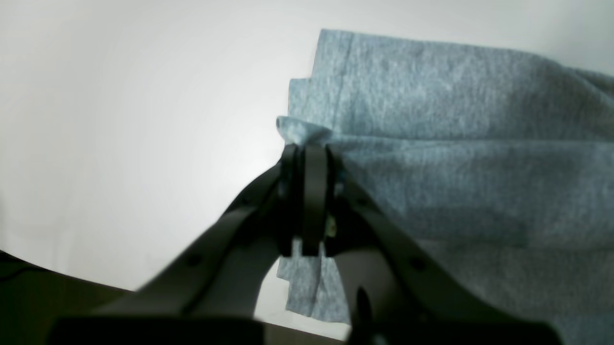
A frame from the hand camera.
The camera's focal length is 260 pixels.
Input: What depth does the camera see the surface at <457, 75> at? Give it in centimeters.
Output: It's roughly 14.4 centimeters from the lens.
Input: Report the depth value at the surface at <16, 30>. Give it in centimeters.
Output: Around 21.2 centimeters.
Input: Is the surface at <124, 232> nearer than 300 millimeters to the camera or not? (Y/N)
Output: Y.
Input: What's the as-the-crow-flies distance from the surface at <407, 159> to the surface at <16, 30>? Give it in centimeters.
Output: About 32.9 centimeters.
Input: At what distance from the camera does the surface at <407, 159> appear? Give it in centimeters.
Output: 14.2 centimeters from the camera.
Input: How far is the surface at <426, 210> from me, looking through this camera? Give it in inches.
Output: That's 5.6 inches.
